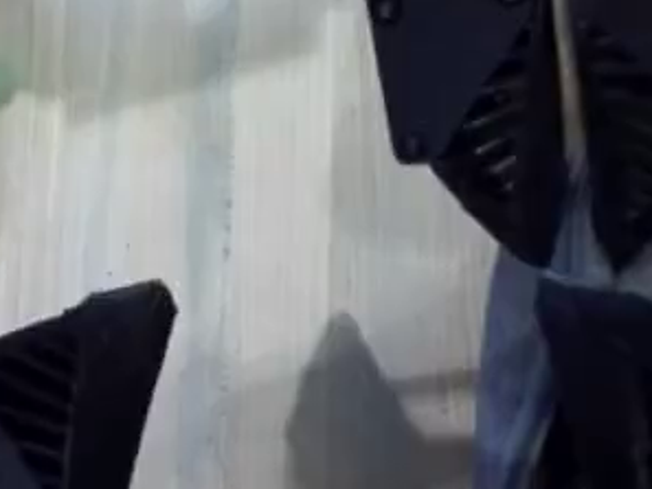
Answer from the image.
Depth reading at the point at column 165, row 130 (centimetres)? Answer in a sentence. It's 36.0 cm away.
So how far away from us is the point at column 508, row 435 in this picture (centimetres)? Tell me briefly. 24.8 cm.
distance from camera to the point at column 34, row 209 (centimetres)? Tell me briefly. Estimated at 38.3 cm.
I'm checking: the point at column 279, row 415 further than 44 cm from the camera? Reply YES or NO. NO
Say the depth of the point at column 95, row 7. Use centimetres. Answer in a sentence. The depth is 38.0 cm.
